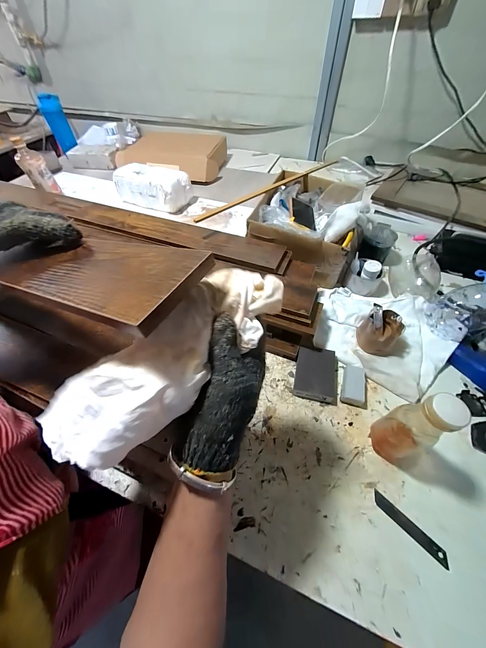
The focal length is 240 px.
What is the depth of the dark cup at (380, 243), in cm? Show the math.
Opposite edges: (384, 223), (372, 259)
True size ≈ 10.3 cm
Size in pixels = sqrt((384 - 372)^2 + (259 - 223)^2) = 38 px
Depth = focal length * true size / size in pixels = 240 * 10.3 / 38 = 65.1 cm
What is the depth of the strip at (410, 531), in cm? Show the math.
Opposite edges: (373, 494), (448, 563)
True size ≈ 13.6 cm
Size in pixels = sqrt((448 - 373)^2 + (563 - 494)^2) = 102 px
Depth = focal length * true size / size in pixels = 240 * 13.6 / 102 = 32.0 cm
